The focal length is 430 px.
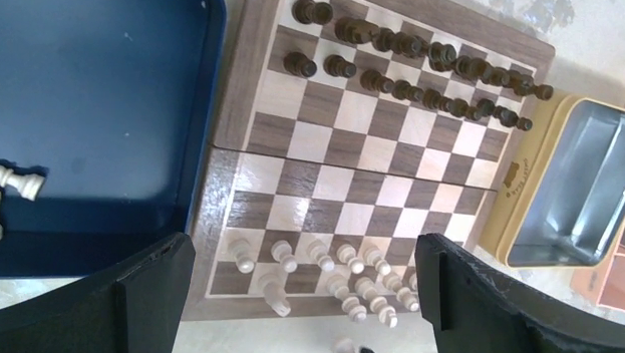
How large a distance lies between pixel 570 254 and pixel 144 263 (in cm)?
54.9

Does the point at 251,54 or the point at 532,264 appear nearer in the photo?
the point at 251,54

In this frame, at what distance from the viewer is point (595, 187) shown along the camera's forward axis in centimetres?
51.2

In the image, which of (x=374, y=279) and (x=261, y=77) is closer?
(x=261, y=77)

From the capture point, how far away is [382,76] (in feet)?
0.987

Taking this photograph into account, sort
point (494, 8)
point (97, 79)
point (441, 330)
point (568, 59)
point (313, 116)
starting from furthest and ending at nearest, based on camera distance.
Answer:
point (568, 59) → point (494, 8) → point (313, 116) → point (97, 79) → point (441, 330)

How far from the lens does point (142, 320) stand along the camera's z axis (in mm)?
109

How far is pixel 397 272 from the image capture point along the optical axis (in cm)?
41.0

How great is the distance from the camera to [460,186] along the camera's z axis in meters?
0.399

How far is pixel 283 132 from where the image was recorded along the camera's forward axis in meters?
0.308

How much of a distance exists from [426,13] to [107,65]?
0.224m

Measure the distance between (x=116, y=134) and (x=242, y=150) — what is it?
0.082 meters

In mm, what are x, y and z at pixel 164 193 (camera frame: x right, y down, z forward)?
(-106, 12, 315)

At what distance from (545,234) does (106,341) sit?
0.554 m

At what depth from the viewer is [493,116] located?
0.358m

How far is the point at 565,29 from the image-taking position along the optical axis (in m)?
0.411

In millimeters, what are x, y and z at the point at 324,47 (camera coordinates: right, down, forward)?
(8, -89, 295)

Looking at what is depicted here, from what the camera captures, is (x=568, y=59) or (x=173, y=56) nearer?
(x=173, y=56)

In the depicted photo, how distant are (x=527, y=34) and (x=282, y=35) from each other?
22.3 centimetres

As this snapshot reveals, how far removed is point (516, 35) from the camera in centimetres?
35.7

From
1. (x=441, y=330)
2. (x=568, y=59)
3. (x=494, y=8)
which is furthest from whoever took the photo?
(x=568, y=59)

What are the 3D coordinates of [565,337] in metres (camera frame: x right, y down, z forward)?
(0.039, 0.025, 0.064)

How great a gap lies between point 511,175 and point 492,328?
368 millimetres
